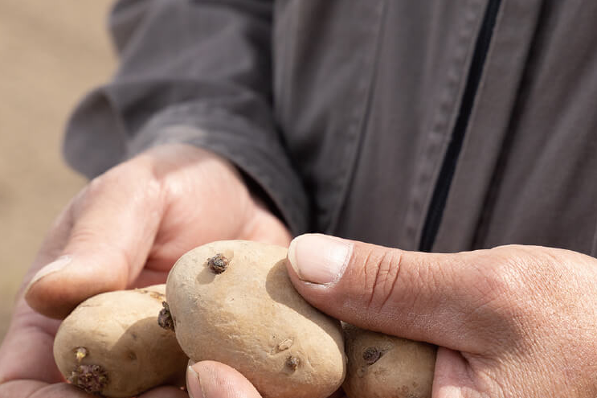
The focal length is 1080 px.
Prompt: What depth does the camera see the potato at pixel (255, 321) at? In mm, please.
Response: 418 millimetres

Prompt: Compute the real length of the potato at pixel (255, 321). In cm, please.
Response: 7.9 centimetres

